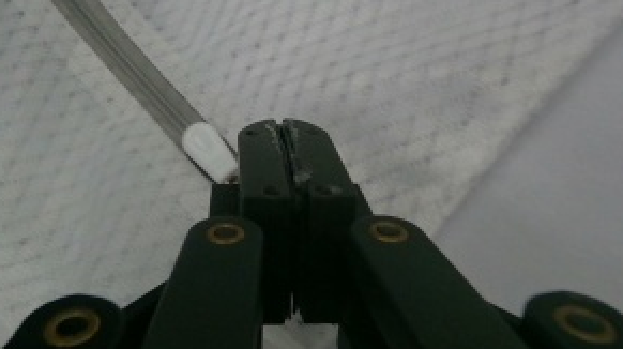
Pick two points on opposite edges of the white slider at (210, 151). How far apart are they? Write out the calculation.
Physical size ≈ 1.0 cm
Endpoints: (197, 165), (223, 139)
Apparent size = √((223 - 197)² + (165 - 139)²) = 37 px
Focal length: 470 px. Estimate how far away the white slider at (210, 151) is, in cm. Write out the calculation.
Depth = focal length × physical size / apparent size = 470 × 1.0 / 37 = 12.7 cm
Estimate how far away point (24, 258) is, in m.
0.13
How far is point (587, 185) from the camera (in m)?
0.11
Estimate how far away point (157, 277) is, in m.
0.11
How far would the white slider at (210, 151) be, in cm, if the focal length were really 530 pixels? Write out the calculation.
Depth = focal length × physical size / apparent size = 530 × 1.0 / 37 = 14.3 cm
